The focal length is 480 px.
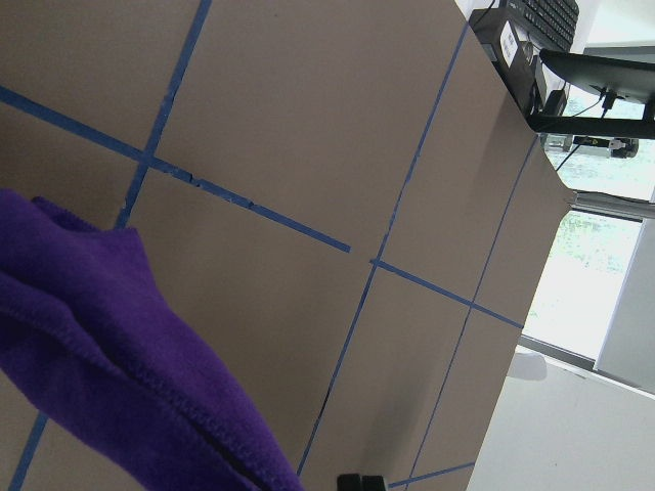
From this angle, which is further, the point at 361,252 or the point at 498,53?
the point at 498,53

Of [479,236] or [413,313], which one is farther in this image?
[479,236]

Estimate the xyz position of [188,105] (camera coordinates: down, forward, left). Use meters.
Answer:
(-0.128, 0.427, 0.125)

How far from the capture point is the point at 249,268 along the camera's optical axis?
1.744ft

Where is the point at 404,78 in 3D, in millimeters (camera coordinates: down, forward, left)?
(-229, 639, -103)

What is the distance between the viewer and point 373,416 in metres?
0.782

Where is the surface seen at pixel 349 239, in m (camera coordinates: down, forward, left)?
(-0.011, 0.645, -0.029)

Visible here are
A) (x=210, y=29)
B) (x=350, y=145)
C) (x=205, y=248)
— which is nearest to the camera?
(x=210, y=29)

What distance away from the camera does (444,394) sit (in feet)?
3.041

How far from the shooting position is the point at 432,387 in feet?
2.911

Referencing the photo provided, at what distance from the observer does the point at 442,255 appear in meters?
0.810

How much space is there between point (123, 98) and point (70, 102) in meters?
0.042

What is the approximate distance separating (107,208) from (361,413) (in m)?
0.528

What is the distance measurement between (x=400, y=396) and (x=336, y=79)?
540 millimetres

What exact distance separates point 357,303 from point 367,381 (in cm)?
14.4

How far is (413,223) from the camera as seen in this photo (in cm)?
73.4

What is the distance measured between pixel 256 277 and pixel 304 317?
0.108m

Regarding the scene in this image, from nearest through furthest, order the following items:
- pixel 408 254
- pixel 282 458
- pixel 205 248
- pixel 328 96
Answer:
pixel 282 458
pixel 205 248
pixel 328 96
pixel 408 254

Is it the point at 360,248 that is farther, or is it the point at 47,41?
the point at 360,248

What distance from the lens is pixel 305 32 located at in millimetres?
511

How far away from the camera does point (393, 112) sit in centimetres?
64.0

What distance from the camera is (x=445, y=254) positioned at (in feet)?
2.684

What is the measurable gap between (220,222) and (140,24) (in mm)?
191
